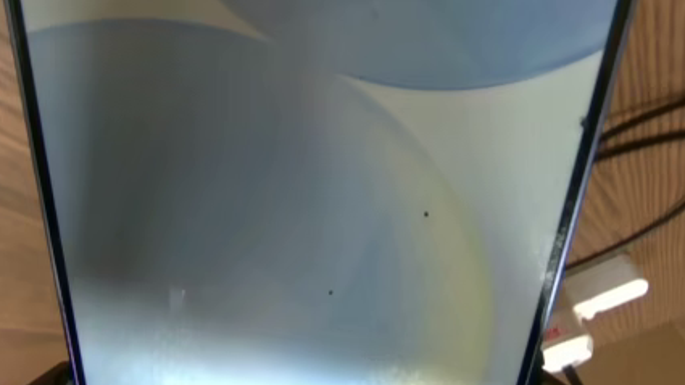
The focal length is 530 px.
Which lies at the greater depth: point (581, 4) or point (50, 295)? Point (50, 295)
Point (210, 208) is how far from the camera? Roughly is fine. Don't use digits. Three inches
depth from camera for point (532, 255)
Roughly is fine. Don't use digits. Three inches
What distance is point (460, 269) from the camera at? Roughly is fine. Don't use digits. Three inches
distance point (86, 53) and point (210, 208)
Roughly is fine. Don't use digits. One inch
